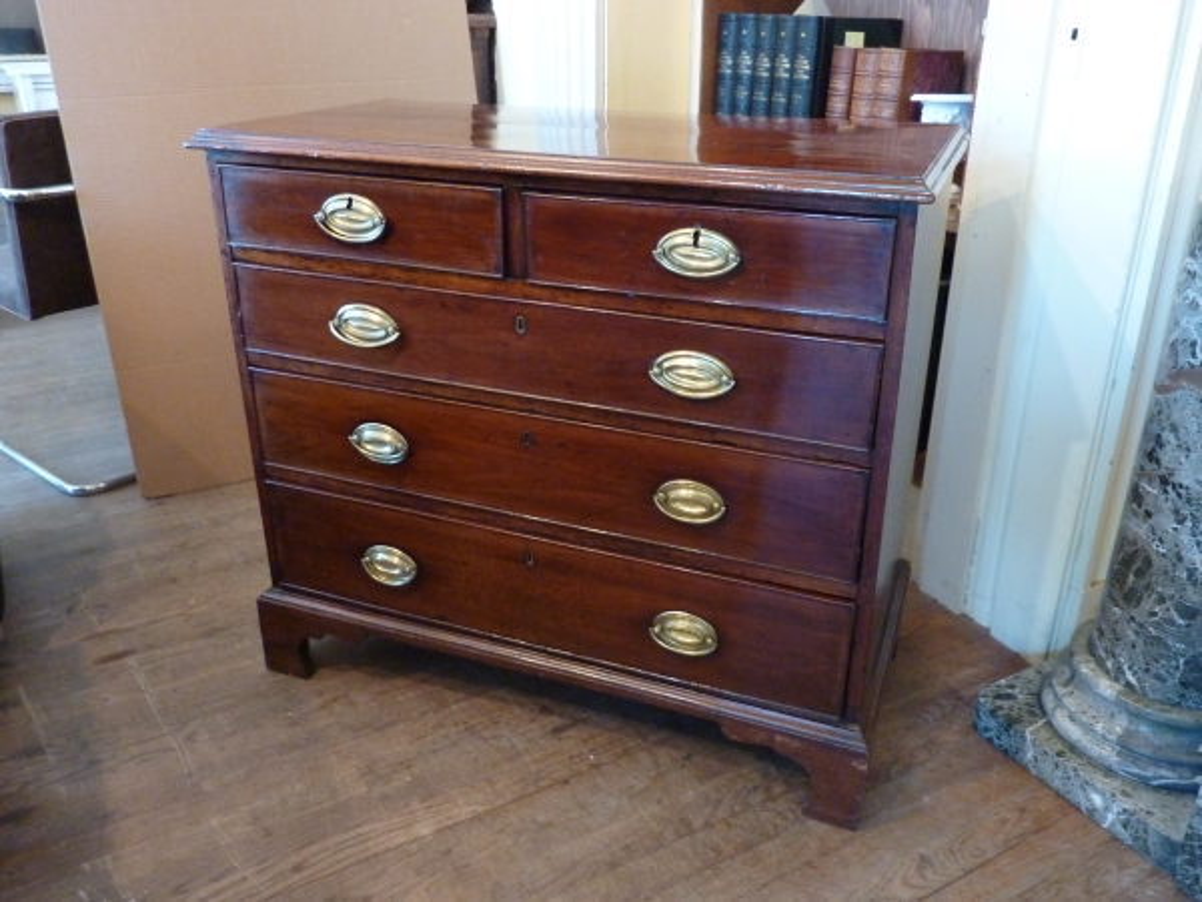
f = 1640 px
What distance is the book @ (782, 65) from the camera at?
(1) 3.16 m
(2) 1.62 m
(1) 3.16 m
How much is the distance from the wooden furniture leg @ (820, 768) to the book @ (782, 65)?
(1) 0.88 m
(2) 1.49 m
(2) 1.49 m
Which sits further from the lens, the point at (163, 127) or the drawer front @ (575, 357)?
(1) the drawer front @ (575, 357)
(2) the point at (163, 127)
(2) the point at (163, 127)
From the camera, how far is the wooden furniture leg @ (820, 768)?
(1) 2.25 m
(2) 1.29 m
(1) 2.25 m
If I'm looking through this camera, how far away is the wooden chest of drawers @ (593, 397)?
(1) 10.43 m
(2) 4.76 m
(3) 22.84 m
(4) 2.18 m
(4) 2.18 m
What depth would a depth sensor at the camera report for the point at (1184, 664)?
(1) 2.24 m
(2) 4.82 m
(3) 1.04 m
(1) 2.24 m
Does the point at (1154, 131) sit beyond the 5 m mark from the camera?
(1) No
(2) Yes
(1) No
